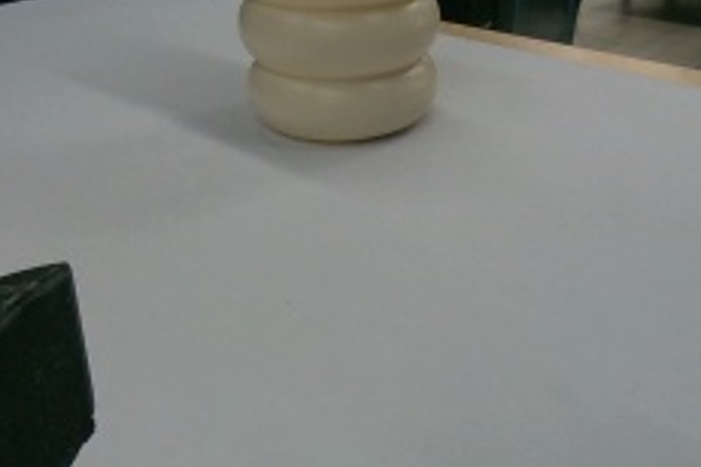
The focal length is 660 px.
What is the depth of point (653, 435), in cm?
18.0
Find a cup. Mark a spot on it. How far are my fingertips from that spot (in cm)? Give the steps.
Where the fingertips would meet: pixel (418, 335), depth: about 11.2 cm
Cup: pixel (338, 31), depth: about 30.5 cm
Ahead = object depth - fingertip depth = 30.5 - 11.2 = 19.3 cm
Right of the fingertips: about -2.2 cm
Down from the fingertips: about -12.9 cm
Distance = sqrt(ahead^2 + right^2 + down^2) = sqrt(19.3^2 + (-2.2)^2 + (-12.9)^2) = 23.3 cm
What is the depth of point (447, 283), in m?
0.240
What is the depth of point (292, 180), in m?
0.310
